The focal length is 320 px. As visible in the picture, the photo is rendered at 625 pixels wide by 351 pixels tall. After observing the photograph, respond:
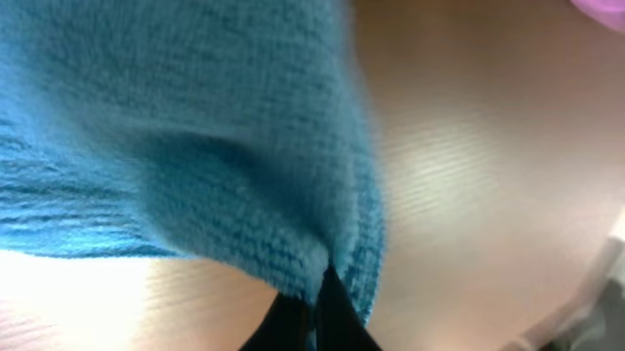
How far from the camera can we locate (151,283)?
0.437ft

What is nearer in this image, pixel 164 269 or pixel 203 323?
pixel 164 269

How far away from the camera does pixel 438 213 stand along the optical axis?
0.725 ft

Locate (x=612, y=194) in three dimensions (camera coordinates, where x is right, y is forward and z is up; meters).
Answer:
(0.388, 0.402, -0.026)

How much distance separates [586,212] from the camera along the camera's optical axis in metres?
0.379

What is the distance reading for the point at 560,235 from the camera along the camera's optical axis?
1.208 feet

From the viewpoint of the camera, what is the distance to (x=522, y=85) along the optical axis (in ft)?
0.683

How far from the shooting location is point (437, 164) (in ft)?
0.649

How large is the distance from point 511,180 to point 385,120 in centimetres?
15.8

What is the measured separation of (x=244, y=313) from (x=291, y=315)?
0.114m

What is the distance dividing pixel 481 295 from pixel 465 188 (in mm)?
168

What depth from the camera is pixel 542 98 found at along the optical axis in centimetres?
22.7

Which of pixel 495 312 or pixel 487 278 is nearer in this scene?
pixel 487 278

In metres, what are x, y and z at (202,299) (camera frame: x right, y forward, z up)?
(-0.051, 0.151, -0.060)

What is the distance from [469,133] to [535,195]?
0.145 metres

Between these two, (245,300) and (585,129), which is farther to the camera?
(585,129)

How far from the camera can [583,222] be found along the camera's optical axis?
0.393 m
